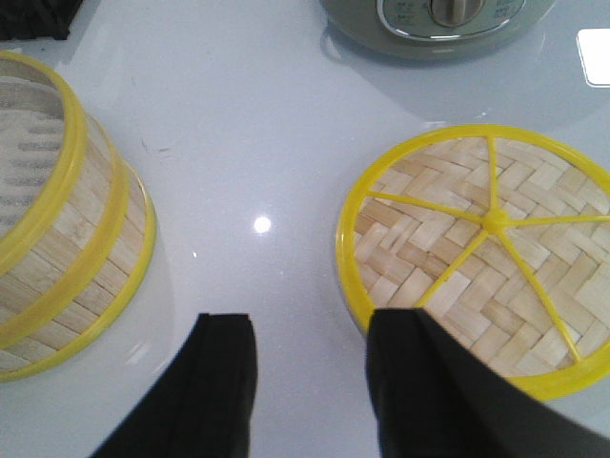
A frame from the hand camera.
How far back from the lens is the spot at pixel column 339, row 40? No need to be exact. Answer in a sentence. The camera sees the spot at pixel column 339, row 40 at a depth of 50 cm.
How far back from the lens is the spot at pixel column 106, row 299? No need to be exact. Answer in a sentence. The camera sees the spot at pixel column 106, row 299 at a depth of 35 cm.
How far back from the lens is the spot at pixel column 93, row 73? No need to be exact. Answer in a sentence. The camera sees the spot at pixel column 93, row 73 at a depth of 52 cm.
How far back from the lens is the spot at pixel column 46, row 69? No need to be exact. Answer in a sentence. The camera sees the spot at pixel column 46, row 69 at a depth of 33 cm.
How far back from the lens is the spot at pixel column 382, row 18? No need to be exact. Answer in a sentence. The camera sees the spot at pixel column 382, row 18 at a depth of 41 cm.
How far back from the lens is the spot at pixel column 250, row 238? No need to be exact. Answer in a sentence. The camera sees the spot at pixel column 250, row 238 at a depth of 39 cm.
